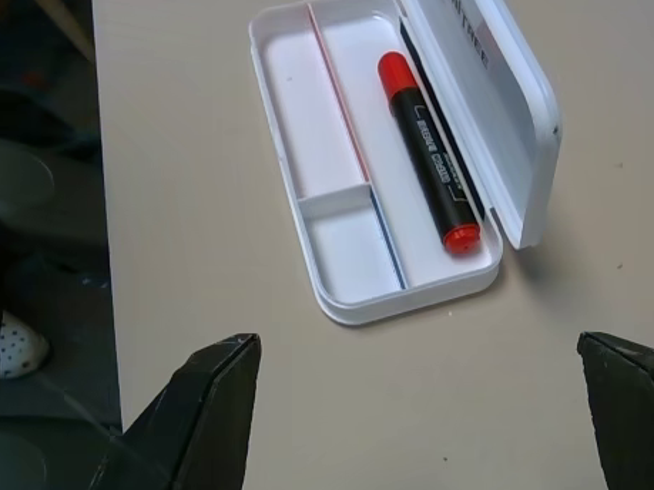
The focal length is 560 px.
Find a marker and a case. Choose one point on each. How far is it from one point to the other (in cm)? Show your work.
Marker: pixel (426, 150), depth ≈ 26.9 cm
Case: pixel (355, 251), depth ≈ 26.3 cm
Gap across the image ≈ 6.0 cm
Depth gap = 26.9 - 26.3 = 0.6 cm
Total distance = sqrt(gap across the image^2 + depth gap^2) = sqrt(6.0^2 + 0.6^2) = 6.0 cm
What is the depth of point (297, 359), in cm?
24.5
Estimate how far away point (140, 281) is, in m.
0.26
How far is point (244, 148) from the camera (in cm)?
29.4
